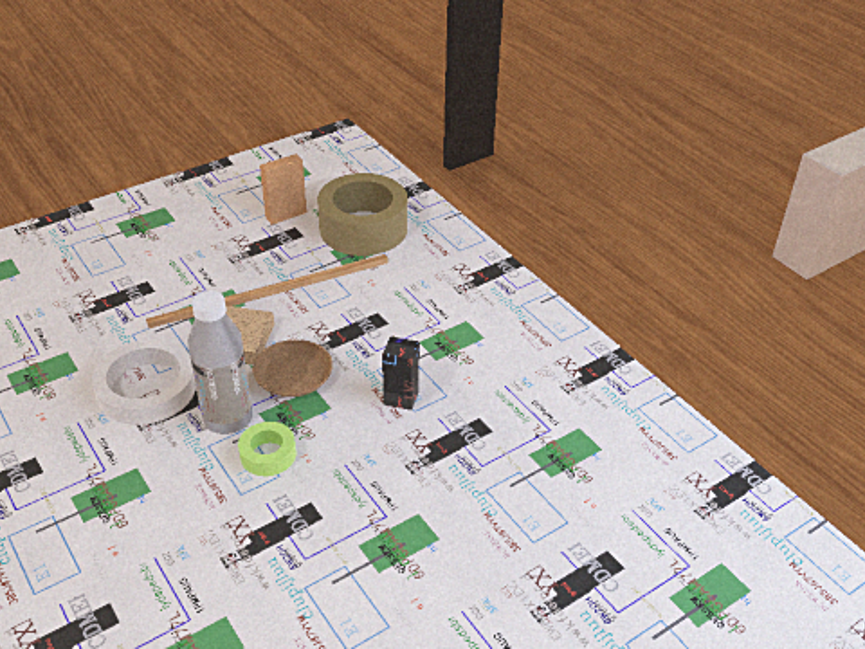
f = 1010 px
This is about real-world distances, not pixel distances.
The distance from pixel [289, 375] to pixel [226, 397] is 10.8 cm.
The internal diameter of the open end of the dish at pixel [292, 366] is 8.1 cm.
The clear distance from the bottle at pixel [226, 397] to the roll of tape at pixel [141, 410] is 2.2 cm.
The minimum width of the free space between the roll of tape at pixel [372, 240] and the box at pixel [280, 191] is 2.6 cm.
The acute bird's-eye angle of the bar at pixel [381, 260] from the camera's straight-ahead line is 64 degrees.
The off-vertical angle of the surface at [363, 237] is 0 degrees.
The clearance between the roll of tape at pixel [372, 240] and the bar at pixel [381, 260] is 1.2 cm.
